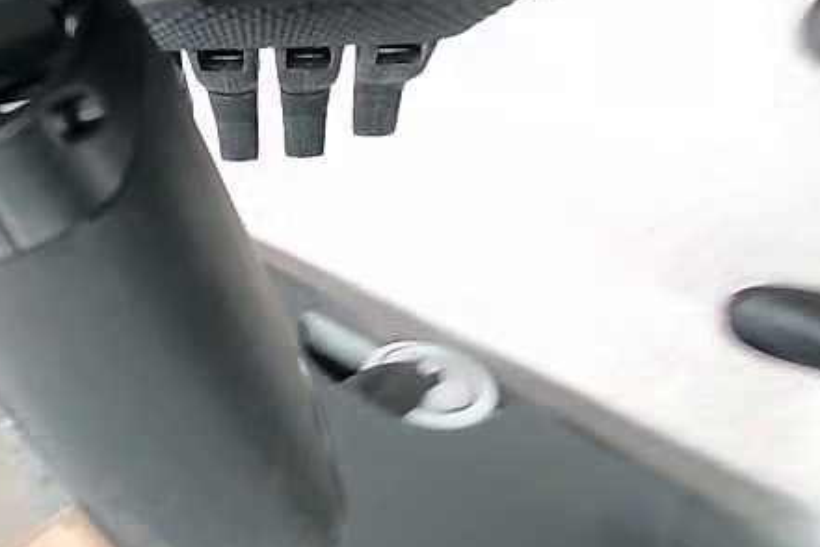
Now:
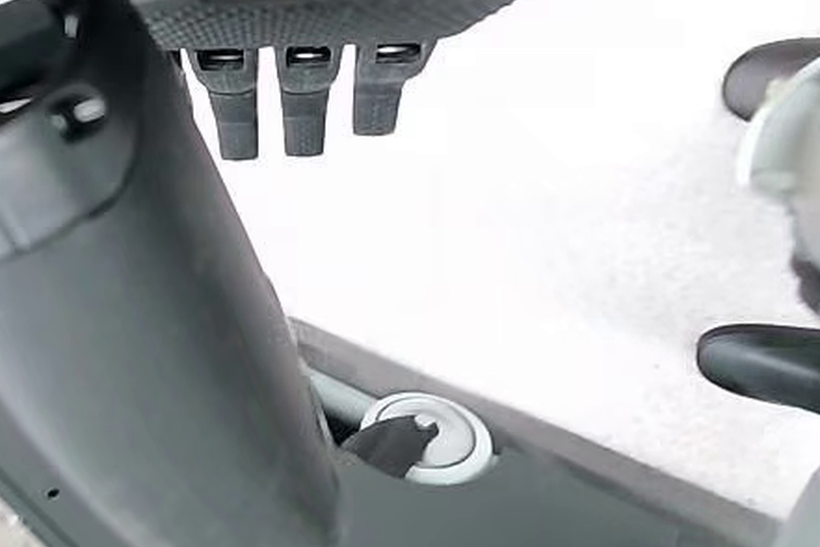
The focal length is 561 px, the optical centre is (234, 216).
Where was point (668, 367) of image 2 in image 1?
[692, 327]
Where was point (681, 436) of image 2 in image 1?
[694, 401]
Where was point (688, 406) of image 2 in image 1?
[705, 371]
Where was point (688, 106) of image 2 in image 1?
[752, 51]
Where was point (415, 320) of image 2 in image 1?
[429, 269]
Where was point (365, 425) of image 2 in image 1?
[366, 367]
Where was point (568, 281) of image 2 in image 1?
[596, 234]
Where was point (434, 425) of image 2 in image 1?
[436, 373]
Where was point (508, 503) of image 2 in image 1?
[507, 453]
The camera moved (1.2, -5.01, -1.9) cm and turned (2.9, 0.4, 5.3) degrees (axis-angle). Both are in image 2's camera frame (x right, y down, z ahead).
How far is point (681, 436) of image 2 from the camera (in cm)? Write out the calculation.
Same point in image 1: (694, 401)
Lens distortion: small
With the camera's turn undone = (694, 401) rotated by (-2.9, -0.4, -5.3) degrees = (711, 388)
Disparity in y = 388 - 436 = -48 px
Pixels from centre = 388 - 216 = 172 px
Depth = (focal length × move down - pixels from centre × move ahead) / disparity = (561 × (-5.01) - 172 × (-1.9)) / (-48) = (-2810.61 - (-326.8)) / (-48) = -2483.81 / (-48) = 51.7 cm
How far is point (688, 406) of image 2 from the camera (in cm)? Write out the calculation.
Same point in image 1: (705, 371)
Lens distortion: small
With the camera's turn undone = (705, 371) rotated by (-2.9, -0.4, -5.3) degrees = (718, 356)
Disparity in y = 356 - 406 = -50 px
Pixels from centre = 356 - 216 = 140 px
Depth = (focal length × move down - pixels from centre × move ahead) / disparity = (561 × (-5.01) - 140 × (-1.9)) / (-50) = (-2810.61 - (-266)) / (-50) = -2544.61 / (-50) = 50.9 cm
